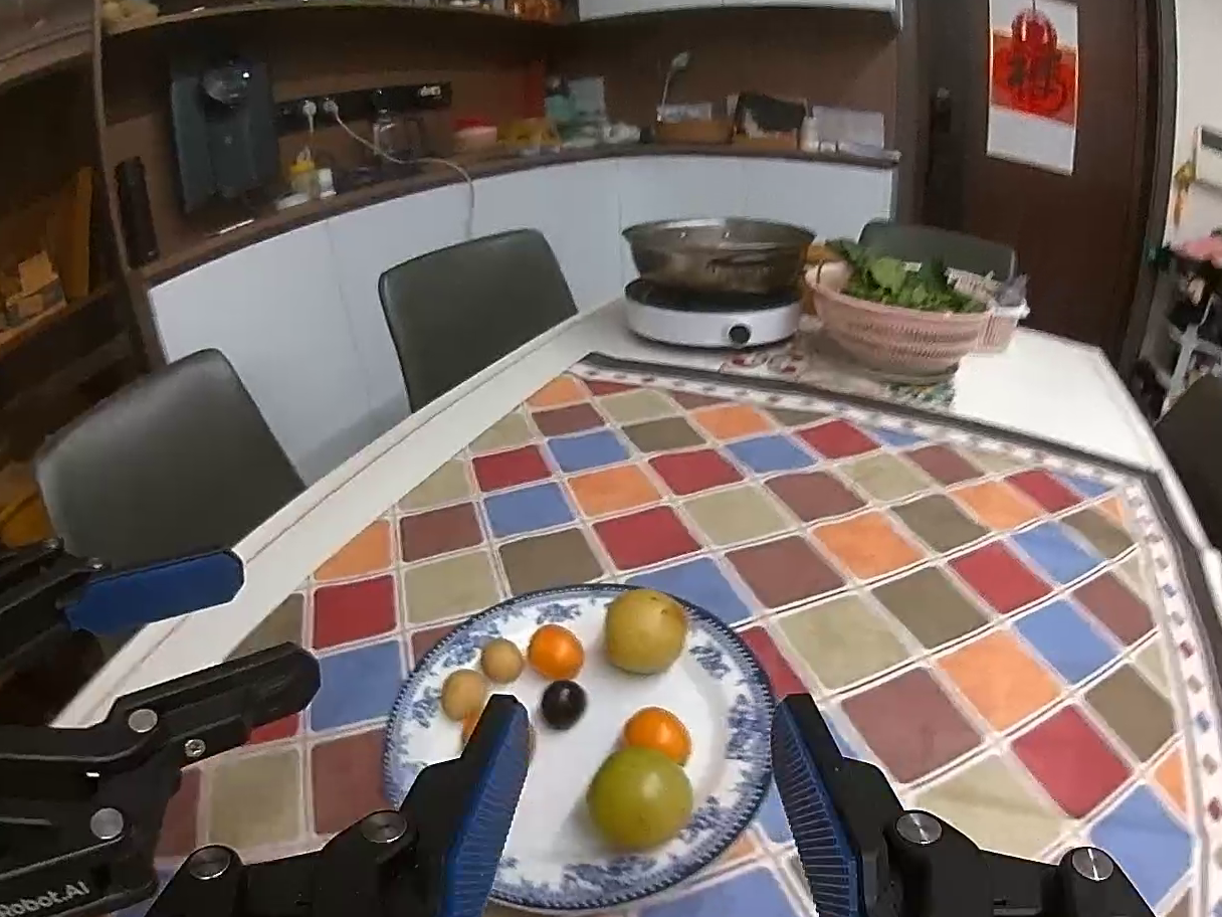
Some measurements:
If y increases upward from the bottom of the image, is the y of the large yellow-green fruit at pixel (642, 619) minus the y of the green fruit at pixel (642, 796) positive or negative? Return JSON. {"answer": "positive"}
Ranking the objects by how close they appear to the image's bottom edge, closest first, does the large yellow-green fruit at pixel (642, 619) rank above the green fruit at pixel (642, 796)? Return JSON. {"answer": "no"}
